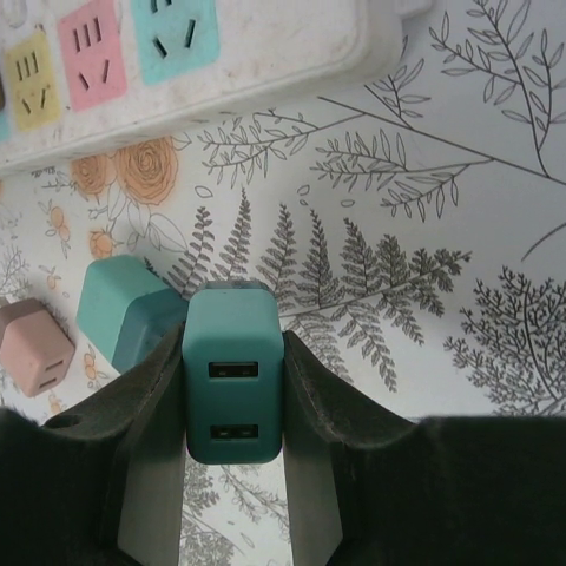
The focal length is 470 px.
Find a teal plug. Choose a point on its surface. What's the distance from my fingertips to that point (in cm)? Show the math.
Where the fingertips would meet: at (236, 340), depth: about 14.9 cm
Teal plug: at (232, 342), depth: about 11.7 cm
Forward = object depth - fingertip depth = 11.7 - 14.9 = -3.2 cm
Right of the fingertips: about 0.0 cm
Down from the fingertips: about -0.4 cm
Distance = sqrt(forward^2 + right^2 + down^2) = sqrt((-3.2)^2 + 0.0^2 + (-0.4)^2) = 3.2 cm
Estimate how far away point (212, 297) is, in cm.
13.7
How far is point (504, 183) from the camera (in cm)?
12.7
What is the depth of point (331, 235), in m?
0.161
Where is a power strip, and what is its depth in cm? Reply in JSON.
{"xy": [104, 76], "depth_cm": 16.6}
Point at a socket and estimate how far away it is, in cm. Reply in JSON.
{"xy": [175, 30], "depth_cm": 14.3}
